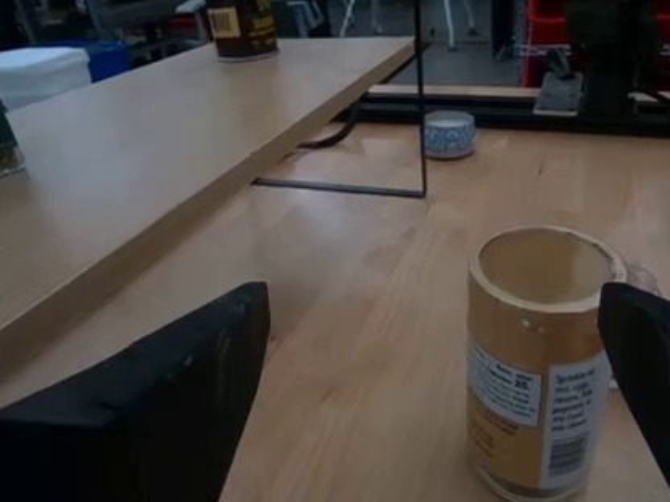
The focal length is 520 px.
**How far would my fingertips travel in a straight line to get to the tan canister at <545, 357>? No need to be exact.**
4 inches.

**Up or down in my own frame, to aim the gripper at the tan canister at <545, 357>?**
Down.

